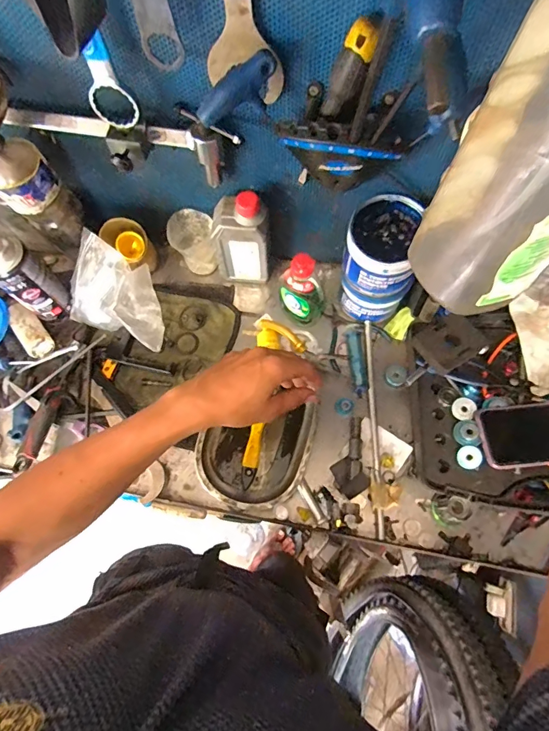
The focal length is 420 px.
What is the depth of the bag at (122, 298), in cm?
63.9
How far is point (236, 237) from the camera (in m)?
0.605
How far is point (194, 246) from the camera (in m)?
0.644
